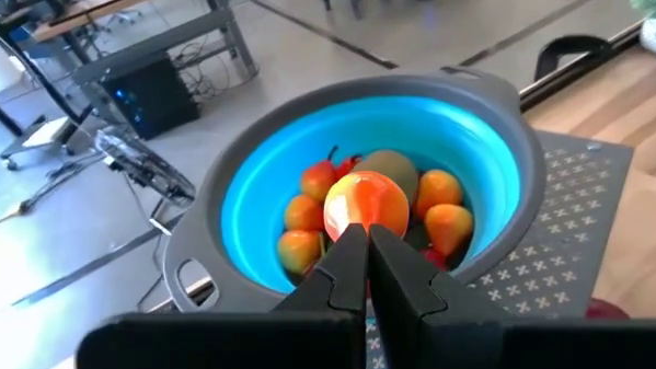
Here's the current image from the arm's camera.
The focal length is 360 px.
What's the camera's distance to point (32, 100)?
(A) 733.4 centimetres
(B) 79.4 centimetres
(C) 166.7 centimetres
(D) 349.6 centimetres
(D)
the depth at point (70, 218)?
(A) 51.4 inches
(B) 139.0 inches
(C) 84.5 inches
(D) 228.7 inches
(C)
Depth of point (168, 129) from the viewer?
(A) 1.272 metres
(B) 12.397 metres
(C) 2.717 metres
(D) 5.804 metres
(C)
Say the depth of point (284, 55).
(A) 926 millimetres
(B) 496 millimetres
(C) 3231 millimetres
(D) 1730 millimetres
(C)
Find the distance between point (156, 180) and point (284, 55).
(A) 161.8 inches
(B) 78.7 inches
(B)
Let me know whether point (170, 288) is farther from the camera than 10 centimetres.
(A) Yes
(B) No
(A)
